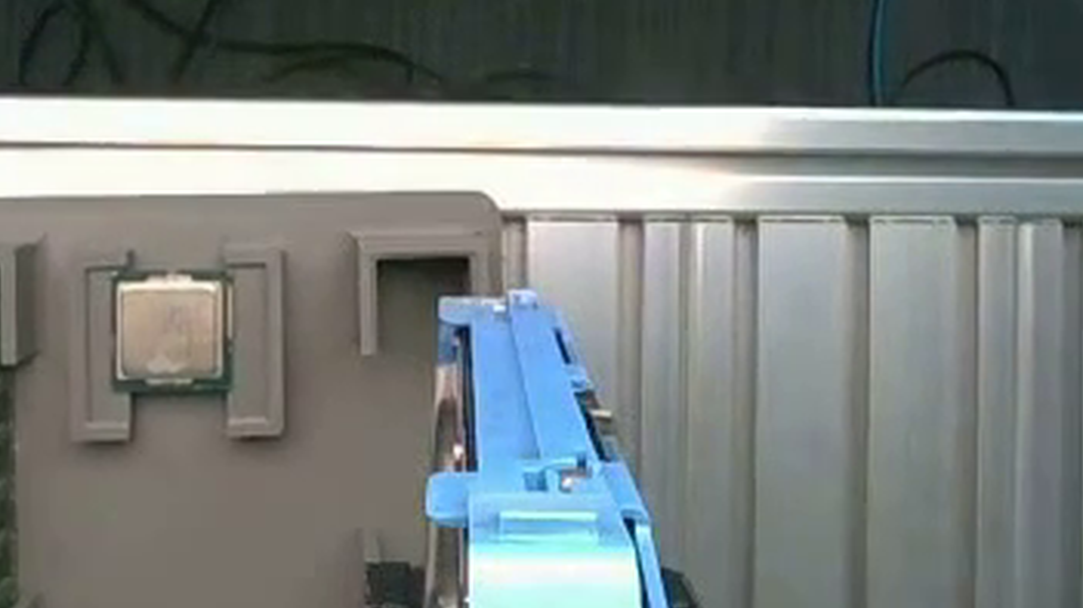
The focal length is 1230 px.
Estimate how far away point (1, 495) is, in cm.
37.8
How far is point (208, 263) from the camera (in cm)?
38.3
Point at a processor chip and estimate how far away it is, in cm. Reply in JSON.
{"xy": [171, 316], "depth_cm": 37.7}
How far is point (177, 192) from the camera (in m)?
0.39
